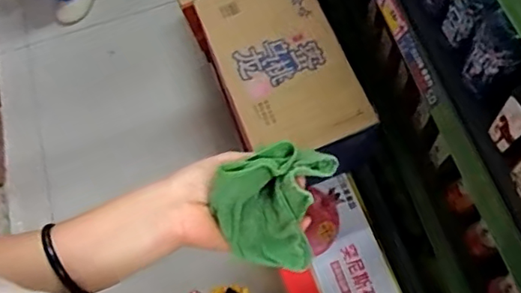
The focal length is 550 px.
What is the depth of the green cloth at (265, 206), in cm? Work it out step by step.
Opposite edges: (287, 141), (252, 262)
Real size ≈ 10.7 cm
Size in the image = √((287 − 252)² + (262 − 141)²) = 126 px
Depth = focal length × real size / size in the image = 550 × 10.7 / 126 = 46.7 cm
